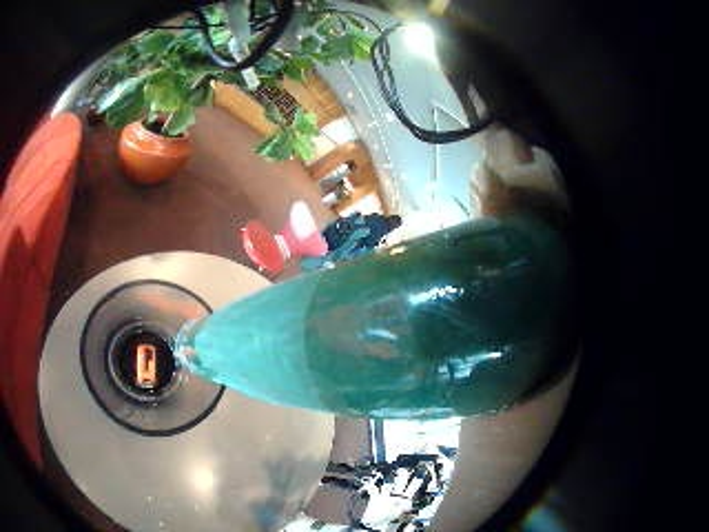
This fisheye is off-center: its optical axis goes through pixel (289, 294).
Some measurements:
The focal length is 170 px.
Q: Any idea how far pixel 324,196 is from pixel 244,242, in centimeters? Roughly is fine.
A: 611
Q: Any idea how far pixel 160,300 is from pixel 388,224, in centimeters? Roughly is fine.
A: 252
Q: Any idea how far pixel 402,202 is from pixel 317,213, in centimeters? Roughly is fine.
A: 288
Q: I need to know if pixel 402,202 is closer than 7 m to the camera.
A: yep
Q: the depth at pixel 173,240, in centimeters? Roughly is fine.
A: 110
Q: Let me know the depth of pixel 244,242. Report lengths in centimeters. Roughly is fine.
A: 112
